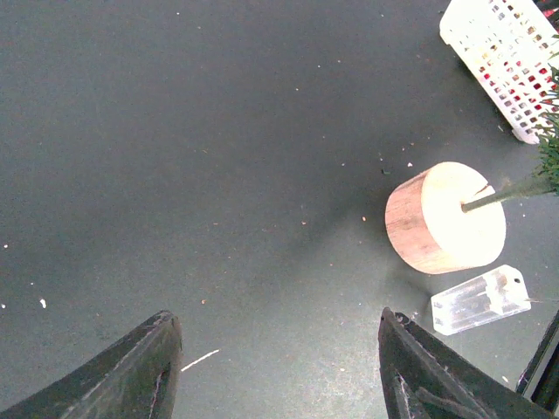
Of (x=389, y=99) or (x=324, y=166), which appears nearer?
(x=324, y=166)

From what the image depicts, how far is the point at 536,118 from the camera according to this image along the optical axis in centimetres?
39.8

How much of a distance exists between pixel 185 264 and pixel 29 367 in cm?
10.9

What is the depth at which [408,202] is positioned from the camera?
0.30 metres

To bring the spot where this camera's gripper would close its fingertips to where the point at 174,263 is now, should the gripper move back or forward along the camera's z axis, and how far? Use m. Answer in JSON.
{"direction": "forward", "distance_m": 0.153}

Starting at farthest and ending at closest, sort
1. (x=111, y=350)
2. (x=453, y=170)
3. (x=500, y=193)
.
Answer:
(x=453, y=170) → (x=500, y=193) → (x=111, y=350)

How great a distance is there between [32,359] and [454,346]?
32.7 cm

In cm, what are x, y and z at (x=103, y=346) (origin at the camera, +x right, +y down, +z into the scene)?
(-11.4, 8.7, 21.9)

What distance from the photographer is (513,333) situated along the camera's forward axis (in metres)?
0.34

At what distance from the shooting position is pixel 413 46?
41.2cm

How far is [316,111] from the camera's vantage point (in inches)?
13.10

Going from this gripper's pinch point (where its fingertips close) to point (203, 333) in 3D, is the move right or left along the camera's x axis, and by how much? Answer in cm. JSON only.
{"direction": "left", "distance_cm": 5.5}

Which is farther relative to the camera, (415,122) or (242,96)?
(415,122)

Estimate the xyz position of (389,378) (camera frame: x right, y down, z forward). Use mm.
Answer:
(28, 43, 88)

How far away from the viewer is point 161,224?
25.3 cm

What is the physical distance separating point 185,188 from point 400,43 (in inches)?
12.44

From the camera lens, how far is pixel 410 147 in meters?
0.36

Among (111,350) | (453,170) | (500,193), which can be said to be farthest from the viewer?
(453,170)

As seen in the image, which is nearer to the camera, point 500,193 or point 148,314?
point 148,314

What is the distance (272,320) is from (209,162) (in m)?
0.14

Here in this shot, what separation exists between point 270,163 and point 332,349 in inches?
6.34

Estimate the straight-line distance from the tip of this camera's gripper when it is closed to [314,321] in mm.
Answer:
185

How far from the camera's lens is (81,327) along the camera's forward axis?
0.715 ft

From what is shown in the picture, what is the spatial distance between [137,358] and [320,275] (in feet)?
0.74

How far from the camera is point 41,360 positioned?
20.6 centimetres

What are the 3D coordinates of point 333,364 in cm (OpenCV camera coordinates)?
(4.1, 11.9, 26.7)

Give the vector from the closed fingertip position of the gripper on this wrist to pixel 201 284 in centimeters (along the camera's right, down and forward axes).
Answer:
(-5.9, 1.9, 15.5)
